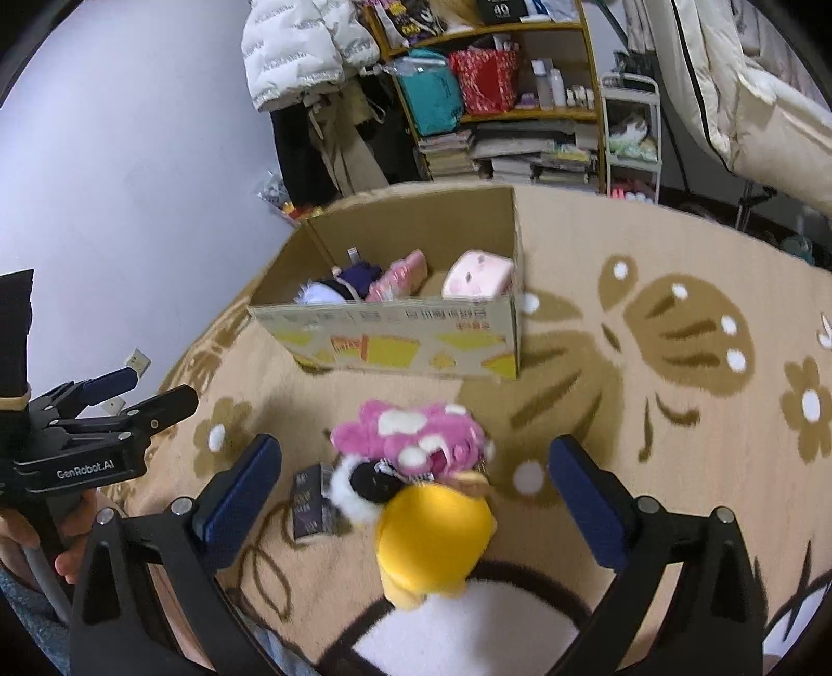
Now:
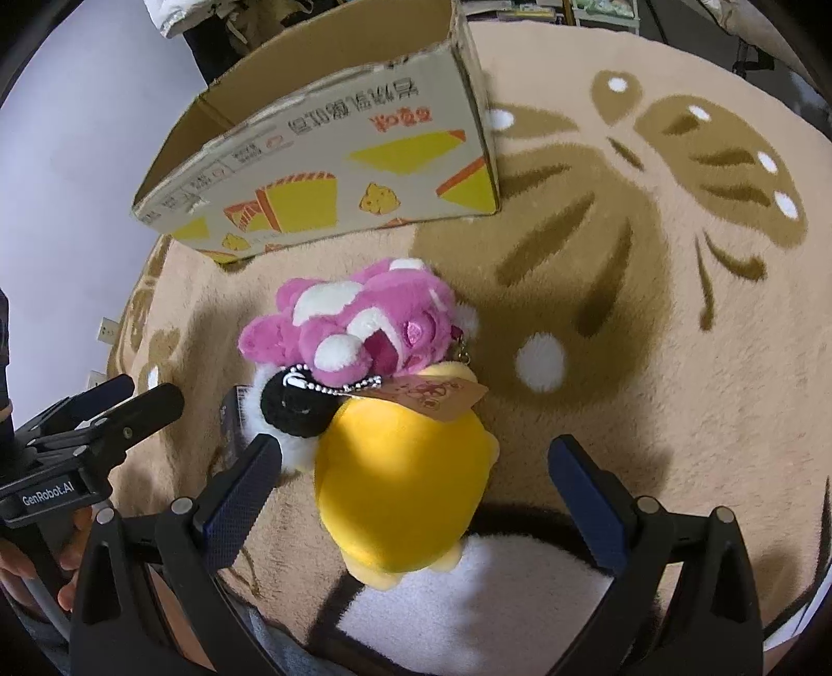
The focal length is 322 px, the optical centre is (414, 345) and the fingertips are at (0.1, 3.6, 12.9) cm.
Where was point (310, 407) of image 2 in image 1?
[388, 486]
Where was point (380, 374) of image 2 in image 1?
[434, 472]
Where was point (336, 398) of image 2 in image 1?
[404, 482]
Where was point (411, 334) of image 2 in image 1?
[456, 453]
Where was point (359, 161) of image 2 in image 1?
[438, 340]
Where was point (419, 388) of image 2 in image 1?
[455, 484]
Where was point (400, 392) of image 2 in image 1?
[445, 484]
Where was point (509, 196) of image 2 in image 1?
[525, 368]
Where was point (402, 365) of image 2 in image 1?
[447, 469]
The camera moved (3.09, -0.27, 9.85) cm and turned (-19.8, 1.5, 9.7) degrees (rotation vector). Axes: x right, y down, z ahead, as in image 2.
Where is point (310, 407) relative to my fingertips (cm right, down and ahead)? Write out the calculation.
Same point in image 1: (388, 486)
Lens distortion: small
Corrected for the turn = (388, 486) rotated by (19.8, -1.5, -9.7) degrees = (395, 370)
Shift in x = 395 - 310 = 85 px
Pixels from centre = 395 - 414 = -19 px
Depth = (focal length * move right - pixels from centre * move ahead) / shift = (322 * 3.09 - (-19) * 9.85) / 85 = (994.98 - (-187.15)) / 85 = 1182.13 / 85 = 13.9 cm
Right of the camera ≈ -4.8 cm
Down from the camera ≈ 2.8 cm
Offset = (right, down, depth) - fingertips = (-4.8, 2.8, 13.9) - (0.1, 3.6, 12.9) = (-4.9, -0.8, 1.0) cm
Would the fingertips close on that exact spot? maybe
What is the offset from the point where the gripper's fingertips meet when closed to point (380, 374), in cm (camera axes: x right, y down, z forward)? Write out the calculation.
Same point in image 1: (434, 472)
Lens distortion: small
Corrected for the turn = (434, 472) rotated by (19.8, -1.5, -9.7) degrees = (435, 351)
Shift in x = 435 - 380 = 55 px
Pixels from centre = 435 - 414 = 21 px
Depth = (focal length * move right - pixels from centre * move ahead) / shift = (322 * 3.09 - 21 * 9.85) / 55 = (994.98 - 206.85) / 55 = 788.13 / 55 = 14.3 cm
Right of the camera = (x - centre x) * depth / focal length = (380 - 414) * 14.3 / 322 = -1.5 cm
Down from the camera = (y - centre y) * depth / focal length = (374 - 345) * 14.3 / 322 = 1.3 cm
Offset = (right, down, depth) - fingertips = (-1.5, 1.3, 14.3) - (0.1, 3.6, 12.9) = (-1.6, -2.3, 1.4) cm
Would the fingertips close on that exact spot? no
